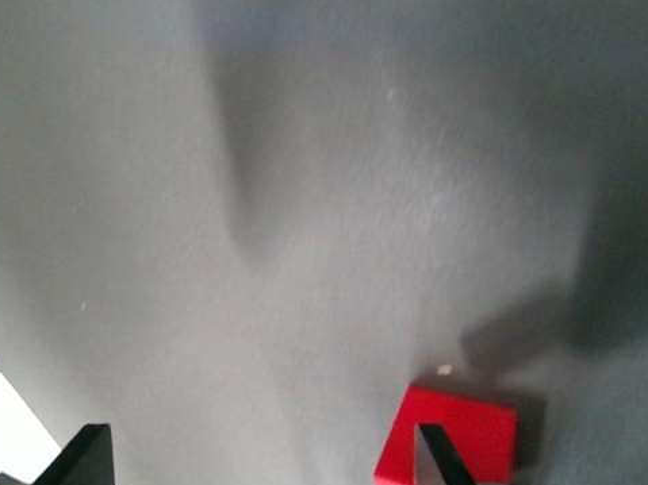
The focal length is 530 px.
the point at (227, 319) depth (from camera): 19 centimeters
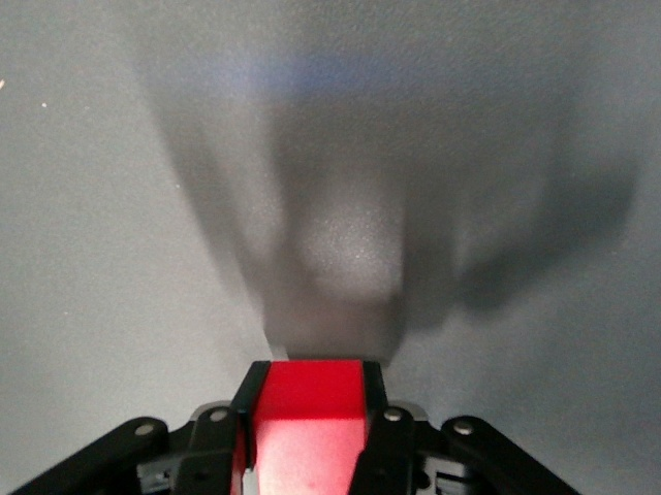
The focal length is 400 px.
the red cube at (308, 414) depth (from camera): 12 centimeters
